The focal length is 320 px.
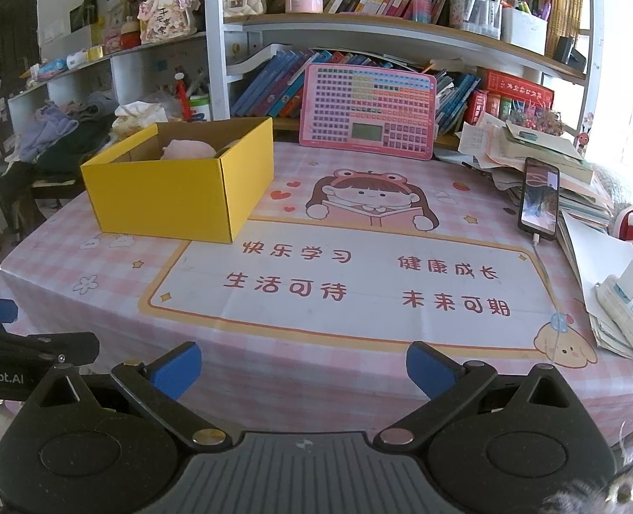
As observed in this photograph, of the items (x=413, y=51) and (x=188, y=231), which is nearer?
(x=188, y=231)

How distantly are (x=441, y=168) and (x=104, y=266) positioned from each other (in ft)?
2.208

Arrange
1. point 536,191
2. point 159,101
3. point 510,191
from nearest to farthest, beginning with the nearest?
point 536,191 < point 510,191 < point 159,101

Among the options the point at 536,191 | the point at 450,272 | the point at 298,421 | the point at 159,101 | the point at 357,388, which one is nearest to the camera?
the point at 357,388

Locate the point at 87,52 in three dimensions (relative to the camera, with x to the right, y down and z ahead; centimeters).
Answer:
(-76.8, -71.4, 70.6)

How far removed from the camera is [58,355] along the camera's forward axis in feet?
0.369

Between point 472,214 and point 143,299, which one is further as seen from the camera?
point 472,214

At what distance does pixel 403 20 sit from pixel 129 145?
0.633 m

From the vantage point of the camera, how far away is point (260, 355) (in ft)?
0.912

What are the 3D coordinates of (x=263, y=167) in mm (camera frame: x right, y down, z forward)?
(-85, -146, 503)

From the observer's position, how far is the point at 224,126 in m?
0.509

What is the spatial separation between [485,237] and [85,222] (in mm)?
670

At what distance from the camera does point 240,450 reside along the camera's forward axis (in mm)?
50

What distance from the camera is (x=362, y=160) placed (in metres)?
0.664

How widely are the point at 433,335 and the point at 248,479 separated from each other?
0.288 metres

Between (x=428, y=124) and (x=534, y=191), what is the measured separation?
310 millimetres

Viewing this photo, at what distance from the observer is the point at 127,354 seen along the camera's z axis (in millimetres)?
324

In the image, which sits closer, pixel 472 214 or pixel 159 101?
pixel 472 214

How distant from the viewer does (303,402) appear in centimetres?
29.2

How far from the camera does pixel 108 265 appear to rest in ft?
1.194

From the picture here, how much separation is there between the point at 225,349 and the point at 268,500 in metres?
0.261

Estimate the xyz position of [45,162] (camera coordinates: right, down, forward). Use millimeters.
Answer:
(-694, -255, 576)

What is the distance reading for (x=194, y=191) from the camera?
361 mm
